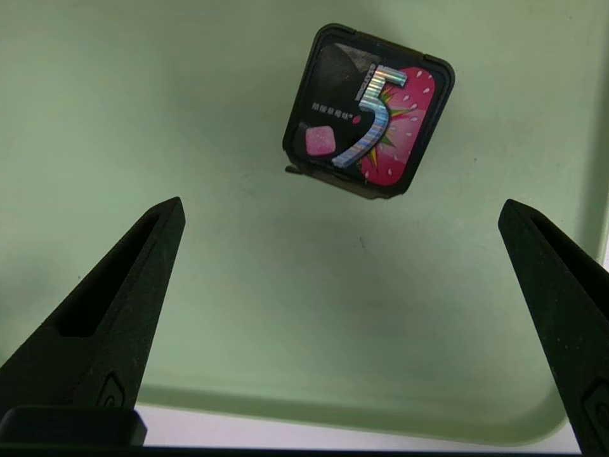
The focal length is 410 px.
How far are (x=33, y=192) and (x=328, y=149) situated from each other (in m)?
0.215

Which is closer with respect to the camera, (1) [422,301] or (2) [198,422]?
(1) [422,301]

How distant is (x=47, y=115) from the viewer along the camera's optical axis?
23.2 cm

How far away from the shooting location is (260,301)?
24.0cm

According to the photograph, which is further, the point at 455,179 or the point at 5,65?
the point at 5,65

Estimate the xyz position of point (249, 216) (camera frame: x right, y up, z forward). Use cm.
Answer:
(-3.0, 0.6, 22.5)

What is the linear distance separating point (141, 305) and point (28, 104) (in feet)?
0.683

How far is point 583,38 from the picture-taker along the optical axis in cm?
16.8

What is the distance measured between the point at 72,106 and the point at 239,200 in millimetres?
108

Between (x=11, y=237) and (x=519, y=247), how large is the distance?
294 millimetres

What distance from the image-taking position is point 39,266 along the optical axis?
0.269 m

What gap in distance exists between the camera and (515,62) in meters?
0.175

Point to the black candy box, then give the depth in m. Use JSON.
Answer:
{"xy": [368, 110], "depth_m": 0.118}

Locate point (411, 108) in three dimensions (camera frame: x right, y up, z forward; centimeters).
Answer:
(3.0, 3.4, 11.6)

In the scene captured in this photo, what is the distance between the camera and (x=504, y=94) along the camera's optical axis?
7.09 inches

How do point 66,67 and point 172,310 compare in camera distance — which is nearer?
point 66,67

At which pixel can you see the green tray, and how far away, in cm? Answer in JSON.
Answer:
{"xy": [339, 419], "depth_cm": 25.2}

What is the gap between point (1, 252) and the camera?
0.894 ft

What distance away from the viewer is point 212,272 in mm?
241
